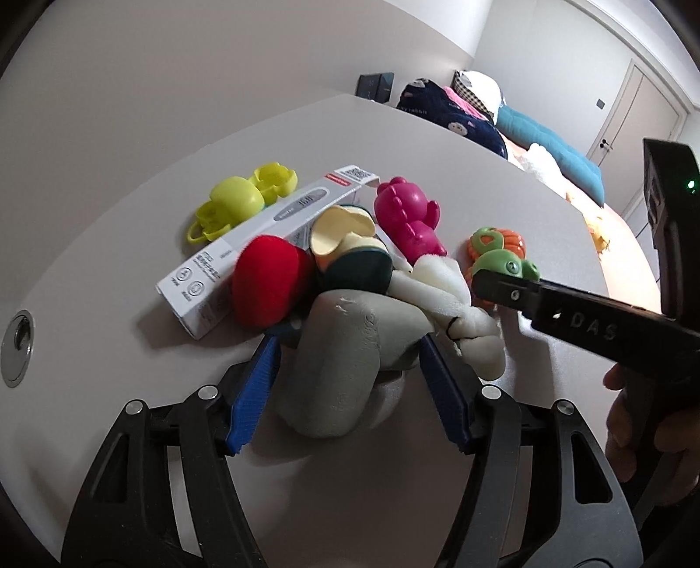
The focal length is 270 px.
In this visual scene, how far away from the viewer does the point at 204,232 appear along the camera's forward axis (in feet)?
0.514

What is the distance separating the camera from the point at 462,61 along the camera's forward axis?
1.326m

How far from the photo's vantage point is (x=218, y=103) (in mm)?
220

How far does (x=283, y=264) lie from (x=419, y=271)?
0.220 ft

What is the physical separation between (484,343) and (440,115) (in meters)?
0.605

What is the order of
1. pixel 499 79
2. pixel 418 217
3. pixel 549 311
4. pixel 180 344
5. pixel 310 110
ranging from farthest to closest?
1. pixel 499 79
2. pixel 310 110
3. pixel 418 217
4. pixel 180 344
5. pixel 549 311

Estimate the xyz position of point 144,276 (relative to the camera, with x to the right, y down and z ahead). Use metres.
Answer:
(-0.136, -0.001, 0.138)

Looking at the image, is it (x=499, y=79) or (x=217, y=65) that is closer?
(x=217, y=65)

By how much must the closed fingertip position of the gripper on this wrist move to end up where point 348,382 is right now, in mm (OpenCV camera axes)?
(-1, 6, -30)

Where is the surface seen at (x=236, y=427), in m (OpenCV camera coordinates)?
(-0.033, 0.043, 0.063)

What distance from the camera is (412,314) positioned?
11.2 cm

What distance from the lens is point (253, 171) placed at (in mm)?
221

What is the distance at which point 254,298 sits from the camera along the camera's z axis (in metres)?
0.116

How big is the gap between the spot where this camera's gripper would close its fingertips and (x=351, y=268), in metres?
0.040

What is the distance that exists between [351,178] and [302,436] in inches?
6.57

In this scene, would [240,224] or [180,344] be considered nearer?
[180,344]

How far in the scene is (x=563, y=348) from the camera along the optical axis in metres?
0.164

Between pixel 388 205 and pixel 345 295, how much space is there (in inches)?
3.43

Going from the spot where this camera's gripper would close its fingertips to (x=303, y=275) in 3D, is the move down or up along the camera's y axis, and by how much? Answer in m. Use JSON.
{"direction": "up", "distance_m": 0.036}

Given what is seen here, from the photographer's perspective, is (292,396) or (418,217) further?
(418,217)

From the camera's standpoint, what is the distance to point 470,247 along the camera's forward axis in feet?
0.645

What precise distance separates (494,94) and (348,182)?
78.80 inches

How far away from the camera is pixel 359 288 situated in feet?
0.411

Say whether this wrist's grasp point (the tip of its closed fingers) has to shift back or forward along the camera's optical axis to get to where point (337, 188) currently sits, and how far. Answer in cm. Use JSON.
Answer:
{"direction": "forward", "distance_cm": 4.4}

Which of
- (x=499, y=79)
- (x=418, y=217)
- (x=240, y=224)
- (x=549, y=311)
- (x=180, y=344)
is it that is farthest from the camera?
(x=499, y=79)

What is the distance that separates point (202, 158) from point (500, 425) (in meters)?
0.303

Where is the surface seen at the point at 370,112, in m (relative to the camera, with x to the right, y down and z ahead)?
(0.030, -0.267, 0.377)
